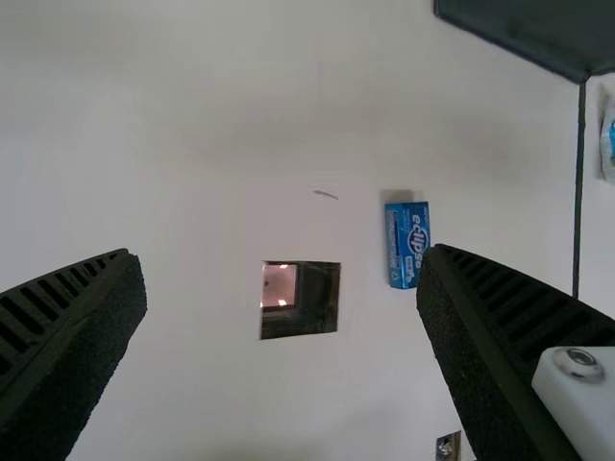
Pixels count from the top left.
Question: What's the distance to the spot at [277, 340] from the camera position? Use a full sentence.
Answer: From the lens, the spot at [277, 340] is about 291 millimeters away.

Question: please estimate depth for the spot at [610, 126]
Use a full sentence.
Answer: The estimated depth of the spot at [610, 126] from the camera is 548 millimeters.

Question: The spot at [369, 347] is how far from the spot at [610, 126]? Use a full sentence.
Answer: Measured point to point, the spot at [610, 126] and the spot at [369, 347] are 514 millimeters apart.

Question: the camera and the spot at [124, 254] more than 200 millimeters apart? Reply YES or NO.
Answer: NO

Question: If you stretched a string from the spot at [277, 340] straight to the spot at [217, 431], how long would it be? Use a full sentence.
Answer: The spot at [277, 340] and the spot at [217, 431] are 76 millimeters apart.

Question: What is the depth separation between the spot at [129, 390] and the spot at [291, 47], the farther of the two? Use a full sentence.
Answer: In this image, the spot at [291, 47] is behind the spot at [129, 390] by roughly 54 millimeters.

